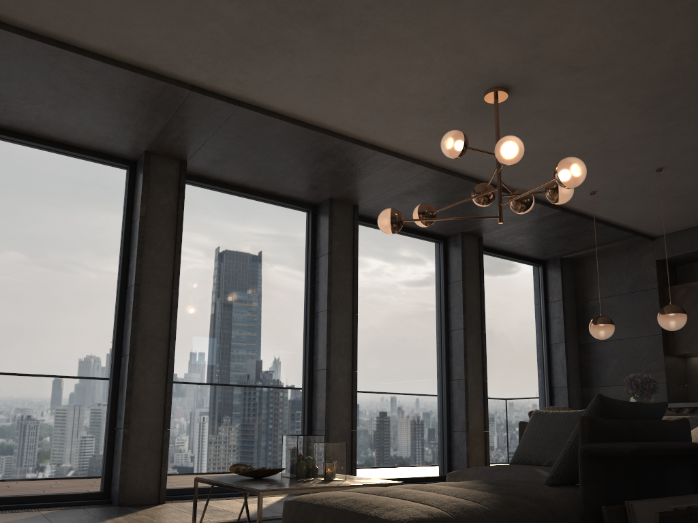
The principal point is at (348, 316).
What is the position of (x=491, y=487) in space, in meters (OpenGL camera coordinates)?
(0.60, -0.73, -2.56)

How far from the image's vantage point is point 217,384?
566 centimetres

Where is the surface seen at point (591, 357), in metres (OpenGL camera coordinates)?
(3.31, -0.55, -8.22)

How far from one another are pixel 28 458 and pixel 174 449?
3.78 ft

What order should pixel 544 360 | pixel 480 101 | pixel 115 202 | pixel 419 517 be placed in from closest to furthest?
pixel 419 517 → pixel 480 101 → pixel 115 202 → pixel 544 360

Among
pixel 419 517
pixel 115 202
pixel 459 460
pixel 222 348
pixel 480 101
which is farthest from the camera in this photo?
pixel 459 460

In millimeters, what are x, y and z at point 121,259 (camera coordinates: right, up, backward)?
(-2000, 501, -5297)

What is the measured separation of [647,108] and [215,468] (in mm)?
4706

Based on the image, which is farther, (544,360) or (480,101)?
(544,360)

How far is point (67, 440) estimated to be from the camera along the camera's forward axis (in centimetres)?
488

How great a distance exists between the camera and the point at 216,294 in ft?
19.0

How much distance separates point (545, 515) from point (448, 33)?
115 inches

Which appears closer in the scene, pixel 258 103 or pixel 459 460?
pixel 258 103

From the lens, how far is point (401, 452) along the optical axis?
6.76 meters

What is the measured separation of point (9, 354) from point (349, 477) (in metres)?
2.91

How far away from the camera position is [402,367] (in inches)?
273

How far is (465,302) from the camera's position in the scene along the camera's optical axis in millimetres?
7247

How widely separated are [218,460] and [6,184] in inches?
116

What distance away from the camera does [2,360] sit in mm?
4703

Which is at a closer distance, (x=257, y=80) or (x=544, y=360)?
(x=257, y=80)

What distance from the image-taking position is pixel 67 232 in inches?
201

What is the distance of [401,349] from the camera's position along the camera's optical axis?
22.9 ft

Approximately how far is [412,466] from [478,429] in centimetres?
94
